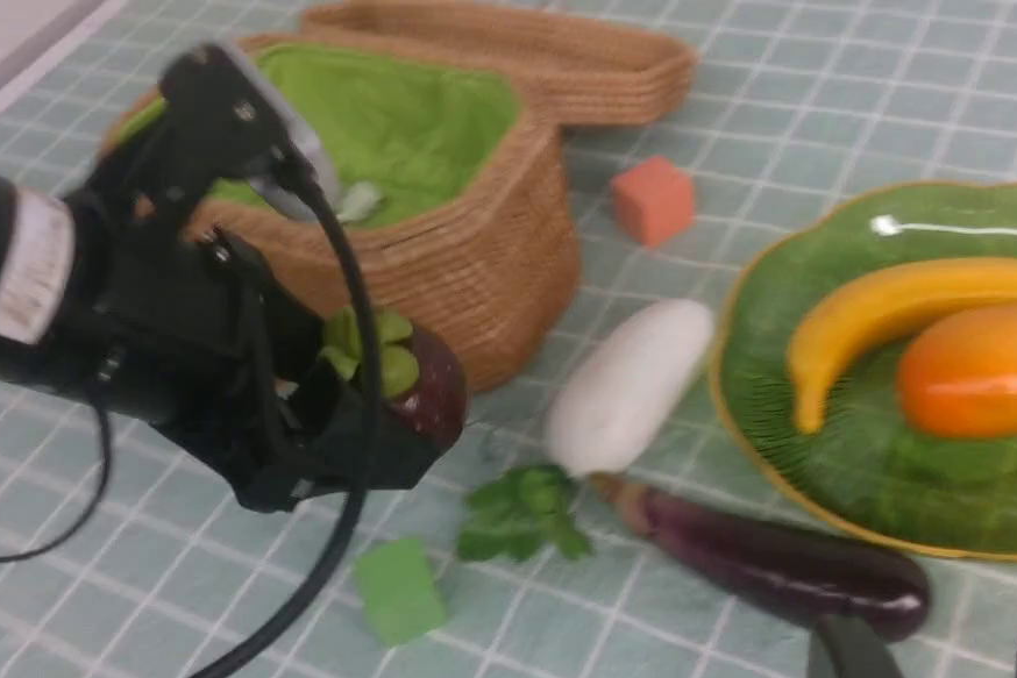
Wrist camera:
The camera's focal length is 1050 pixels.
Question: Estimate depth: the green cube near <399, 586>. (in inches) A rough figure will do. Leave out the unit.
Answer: 20

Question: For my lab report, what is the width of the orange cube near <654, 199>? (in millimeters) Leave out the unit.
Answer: 52

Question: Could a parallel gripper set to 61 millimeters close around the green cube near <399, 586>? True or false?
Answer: True

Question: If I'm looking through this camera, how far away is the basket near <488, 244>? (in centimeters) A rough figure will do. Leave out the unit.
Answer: 55

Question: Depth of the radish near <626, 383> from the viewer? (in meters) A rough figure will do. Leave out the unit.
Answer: 0.54

